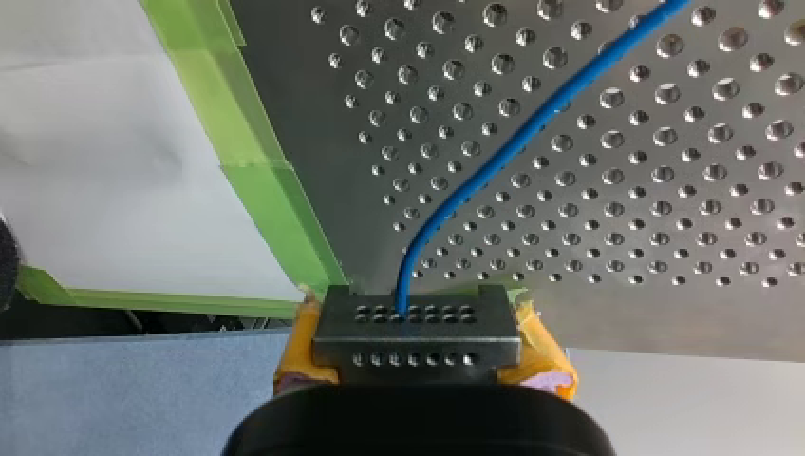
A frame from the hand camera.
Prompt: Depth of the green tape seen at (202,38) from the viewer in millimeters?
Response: 257

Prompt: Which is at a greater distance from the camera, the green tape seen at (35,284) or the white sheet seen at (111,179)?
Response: green tape

